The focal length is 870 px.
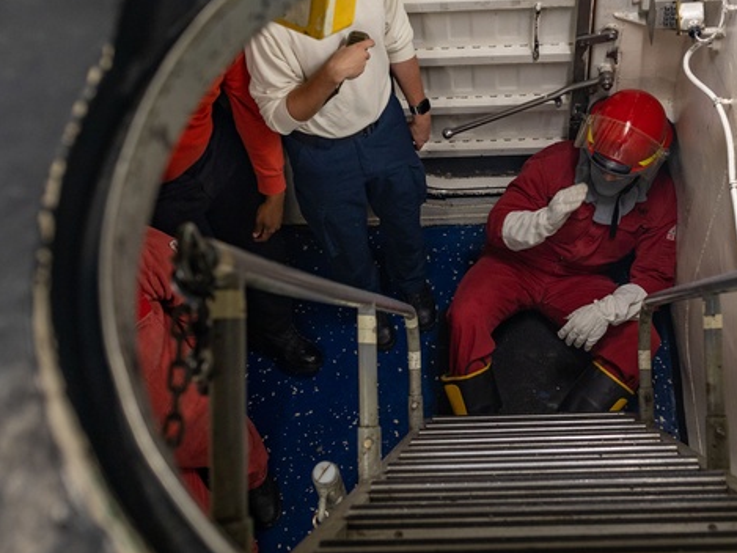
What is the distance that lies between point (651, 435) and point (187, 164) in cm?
235

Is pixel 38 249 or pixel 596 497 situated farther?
pixel 596 497

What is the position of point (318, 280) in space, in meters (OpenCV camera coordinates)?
(-0.13, 0.01, 2.44)

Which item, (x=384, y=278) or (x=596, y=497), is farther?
(x=384, y=278)

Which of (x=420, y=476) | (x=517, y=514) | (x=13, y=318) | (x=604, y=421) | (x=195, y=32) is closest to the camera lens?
(x=13, y=318)

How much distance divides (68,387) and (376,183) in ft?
11.0

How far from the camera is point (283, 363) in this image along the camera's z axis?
4.75m

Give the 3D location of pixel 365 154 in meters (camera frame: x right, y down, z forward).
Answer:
(-0.01, -0.61, 4.34)

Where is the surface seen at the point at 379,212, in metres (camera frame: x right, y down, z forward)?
(0.07, -0.35, 4.73)

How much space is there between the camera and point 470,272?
202 inches

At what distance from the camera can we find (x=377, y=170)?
4419mm

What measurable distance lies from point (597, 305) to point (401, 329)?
1155 mm

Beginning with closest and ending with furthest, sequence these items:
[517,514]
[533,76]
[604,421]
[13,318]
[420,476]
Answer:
[13,318] < [517,514] < [420,476] < [604,421] < [533,76]

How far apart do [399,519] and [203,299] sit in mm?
1028

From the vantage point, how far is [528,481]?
289cm

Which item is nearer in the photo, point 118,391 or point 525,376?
point 118,391

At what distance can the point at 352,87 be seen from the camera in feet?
13.2

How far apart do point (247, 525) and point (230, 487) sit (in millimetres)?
81

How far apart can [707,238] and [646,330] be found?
2.42 ft

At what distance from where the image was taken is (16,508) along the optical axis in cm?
118

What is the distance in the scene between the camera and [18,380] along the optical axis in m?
1.23

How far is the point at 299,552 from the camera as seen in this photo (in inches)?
78.2

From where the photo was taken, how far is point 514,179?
521 centimetres
